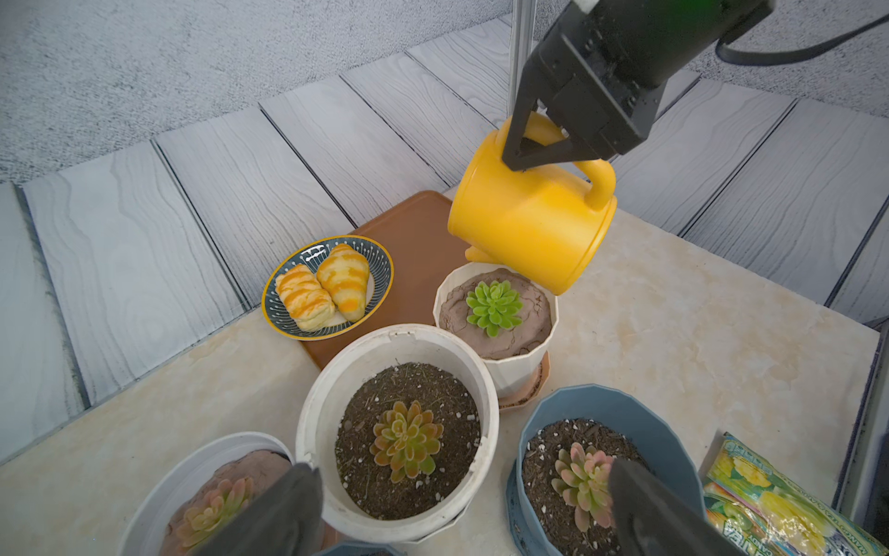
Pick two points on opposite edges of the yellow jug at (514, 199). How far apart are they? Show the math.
Actual size ≈ 11.6 cm
Opposite edges: (463, 177), (603, 239)
Size in the image = sqrt((603 - 463)^2 + (239 - 177)^2) = 153 px
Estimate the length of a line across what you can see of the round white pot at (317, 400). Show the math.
Actual size ≈ 16.1 cm
Opposite edges: (356, 339), (444, 527)
Size in the image = sqrt((444 - 356)^2 + (527 - 339)^2) = 208 px
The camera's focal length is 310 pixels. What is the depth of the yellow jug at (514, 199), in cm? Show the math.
Distance = focal length * actual size / size in the image = 310 * 11.6 / 153 = 23.5 cm
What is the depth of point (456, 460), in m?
0.27
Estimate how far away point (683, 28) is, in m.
0.13
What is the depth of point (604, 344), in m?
0.44
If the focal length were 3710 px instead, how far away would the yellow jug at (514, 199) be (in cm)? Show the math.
Distance = focal length * actual size / size in the image = 3710 * 11.6 / 153 = 281.3 cm
